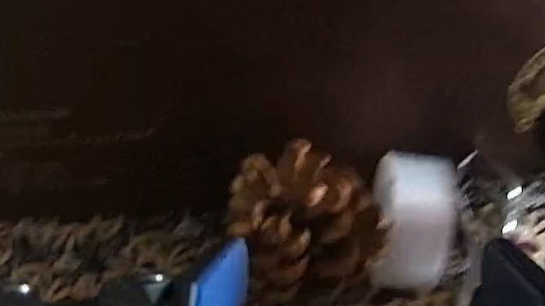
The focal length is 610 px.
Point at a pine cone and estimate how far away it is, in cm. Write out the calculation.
Location: (304, 212)
Edges: (269, 159), (340, 283)
Size in pixels = √((340 - 269)² + (283 - 159)²) = 143 px
Real size ≈ 4.7 cm
Depth = focal length · real size / size in pixels = 610 · 4.7 / 143 = 20.0 cm
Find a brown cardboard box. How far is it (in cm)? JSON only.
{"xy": [122, 23], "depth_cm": 17.4}
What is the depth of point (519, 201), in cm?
24.3
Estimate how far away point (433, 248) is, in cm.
19.0
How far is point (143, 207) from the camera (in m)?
0.234
